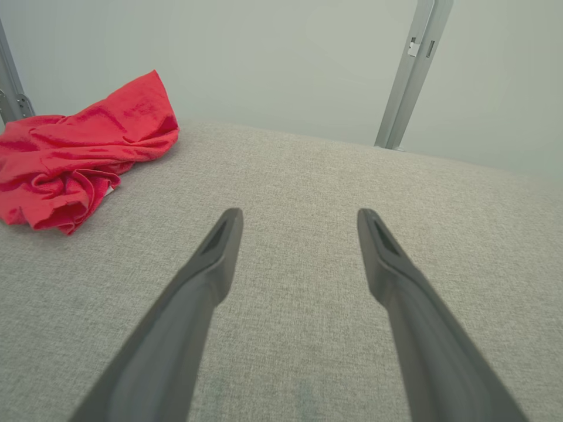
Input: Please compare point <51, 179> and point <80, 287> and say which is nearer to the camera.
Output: From the camera's viewpoint, the closer of point <51, 179> and point <80, 287> is point <80, 287>.
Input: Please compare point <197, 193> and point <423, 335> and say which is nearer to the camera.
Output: From the camera's viewpoint, the closer of point <197, 193> and point <423, 335> is point <423, 335>.
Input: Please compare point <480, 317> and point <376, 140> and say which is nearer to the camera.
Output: From the camera's viewpoint, the closer of point <480, 317> and point <376, 140> is point <480, 317>.
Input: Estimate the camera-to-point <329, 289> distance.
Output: In camera coordinates, point <329, 289> has a depth of 20.8 centimeters.
